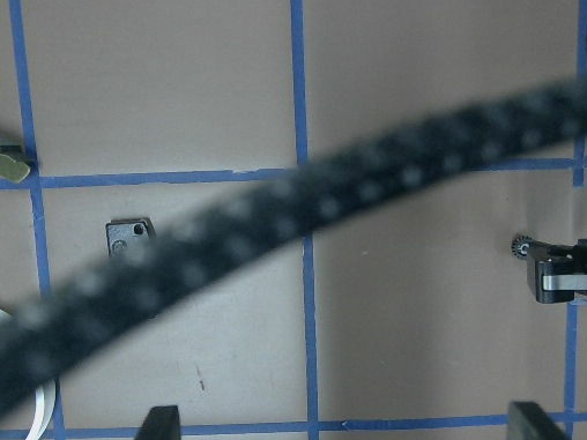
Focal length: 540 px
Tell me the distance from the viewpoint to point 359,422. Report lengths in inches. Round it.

20 in.

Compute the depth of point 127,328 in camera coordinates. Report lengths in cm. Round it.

17 cm.

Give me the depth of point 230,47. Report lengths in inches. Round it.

18 in.

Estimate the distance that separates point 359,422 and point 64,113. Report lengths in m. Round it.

0.39 m.

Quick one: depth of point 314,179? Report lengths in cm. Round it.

19 cm.

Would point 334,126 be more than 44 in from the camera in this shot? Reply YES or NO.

NO.

